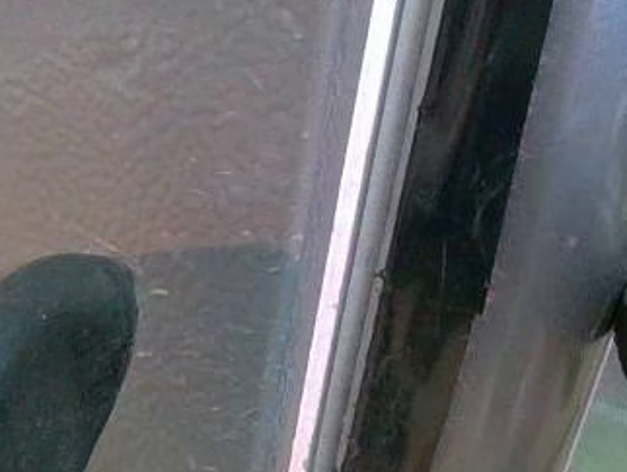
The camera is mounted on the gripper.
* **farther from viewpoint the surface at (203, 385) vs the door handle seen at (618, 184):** surface at (203, 385)
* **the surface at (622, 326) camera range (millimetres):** 99
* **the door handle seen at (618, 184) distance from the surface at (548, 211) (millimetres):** 8
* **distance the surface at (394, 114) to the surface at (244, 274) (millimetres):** 31
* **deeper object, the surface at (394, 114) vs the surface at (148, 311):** surface at (148, 311)
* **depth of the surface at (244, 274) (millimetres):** 108
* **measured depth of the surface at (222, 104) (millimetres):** 100
